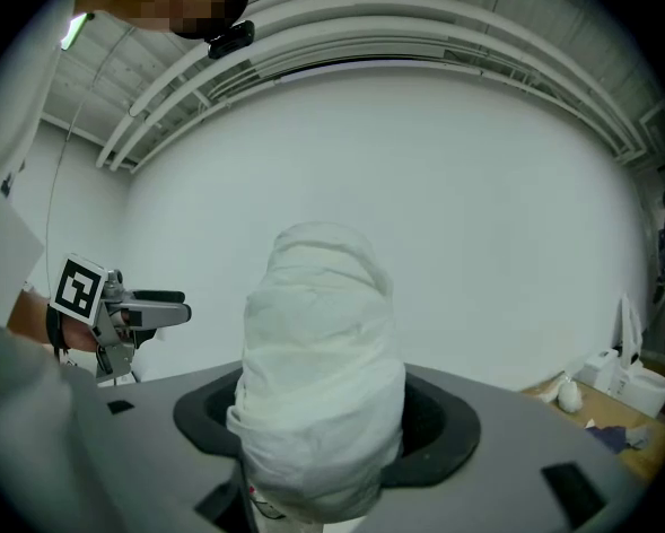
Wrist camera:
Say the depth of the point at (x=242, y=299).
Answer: About 27.9 in from the camera.
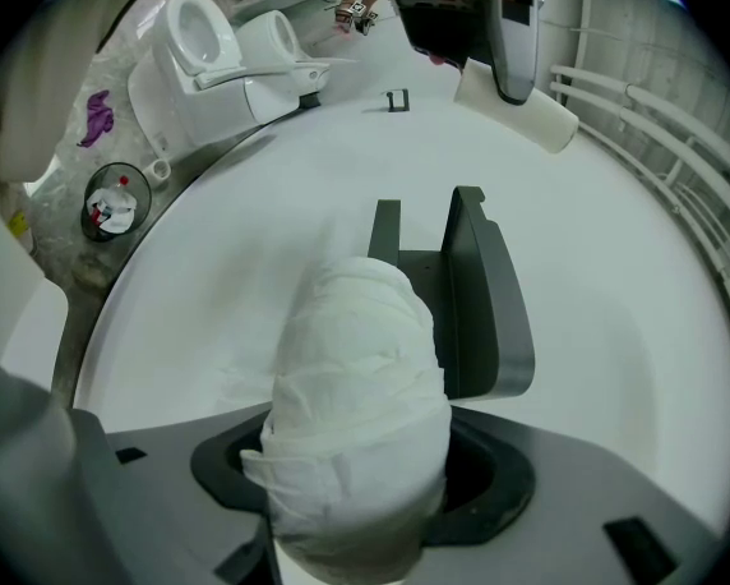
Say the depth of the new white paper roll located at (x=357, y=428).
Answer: About 2.2 in from the camera.
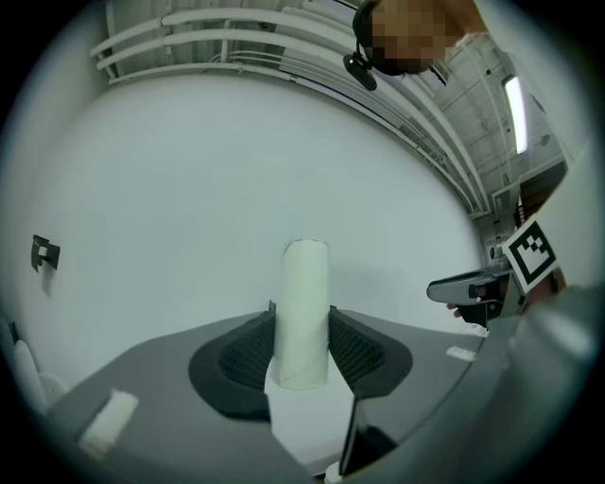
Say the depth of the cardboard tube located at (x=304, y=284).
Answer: About 4.2 in from the camera.
